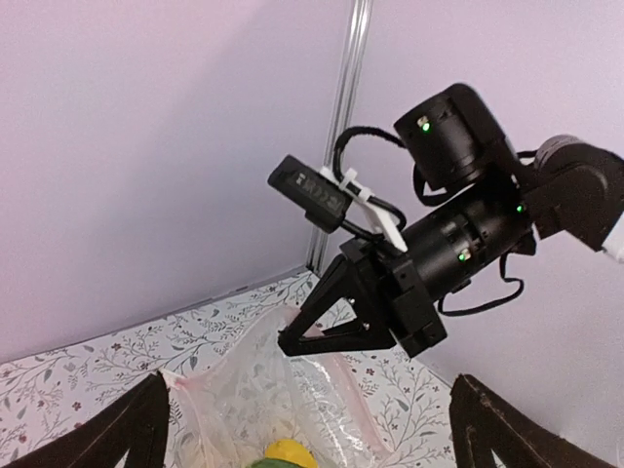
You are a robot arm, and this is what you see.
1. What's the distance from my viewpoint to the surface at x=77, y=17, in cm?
It's 31 centimeters away.
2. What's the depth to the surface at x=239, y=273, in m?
About 0.74 meters from the camera.
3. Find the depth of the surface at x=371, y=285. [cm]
About 21 centimeters from the camera.
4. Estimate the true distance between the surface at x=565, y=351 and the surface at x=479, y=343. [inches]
Looks like 7 inches.
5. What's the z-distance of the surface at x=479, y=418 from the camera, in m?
That's 0.07 meters.
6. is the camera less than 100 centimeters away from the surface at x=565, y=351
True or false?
true
